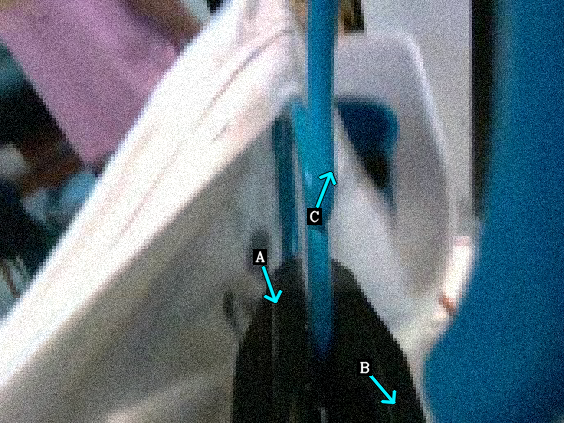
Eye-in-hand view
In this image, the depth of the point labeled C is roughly 8 centimeters.
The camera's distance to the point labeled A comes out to 8 centimeters.
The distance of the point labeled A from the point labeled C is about 3 centimeters.
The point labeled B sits 6 centimeters from the camera.
